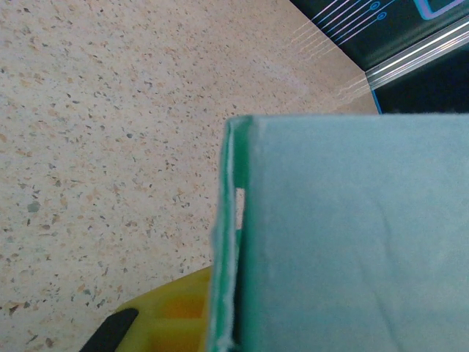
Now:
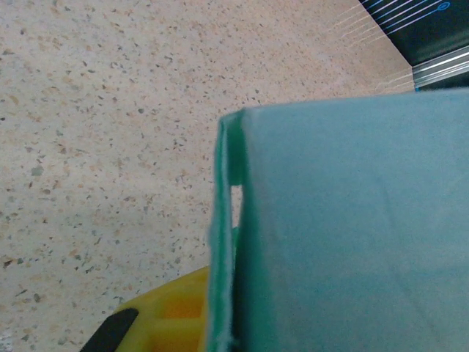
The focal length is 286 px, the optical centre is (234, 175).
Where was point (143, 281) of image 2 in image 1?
hidden
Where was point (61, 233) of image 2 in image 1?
[66, 269]
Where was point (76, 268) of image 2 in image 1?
[87, 304]
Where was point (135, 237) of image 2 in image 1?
[143, 263]
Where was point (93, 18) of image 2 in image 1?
[71, 52]
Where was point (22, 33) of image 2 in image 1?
[3, 71]
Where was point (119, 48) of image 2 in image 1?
[100, 77]
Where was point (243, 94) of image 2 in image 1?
[223, 111]
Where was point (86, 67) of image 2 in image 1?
[70, 98]
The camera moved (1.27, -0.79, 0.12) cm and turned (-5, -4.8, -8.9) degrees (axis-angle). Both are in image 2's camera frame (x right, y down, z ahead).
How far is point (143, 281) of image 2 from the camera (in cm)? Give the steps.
Same point in image 1: hidden, so can't triangulate
Depth ≈ 15.2 cm
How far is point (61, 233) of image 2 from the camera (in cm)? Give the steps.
Same point in image 1: (66, 269)
Lens distortion: small
Corrected for the turn = (66, 269) rotated by (5, 4.8, 8.9) degrees = (90, 215)
Disparity in x = 90 − 61 = 29 px
Pixels from centre = 90 − 234 = -144 px
Depth = (focal length × move right − pixels from centre × move ahead) ÷ disparity = (286 × 1.27 − (-144) × 0.12) ÷ 29 = (363.22 − (-17.28)) ÷ 29 = 380.5 ÷ 29 = 13.1 cm
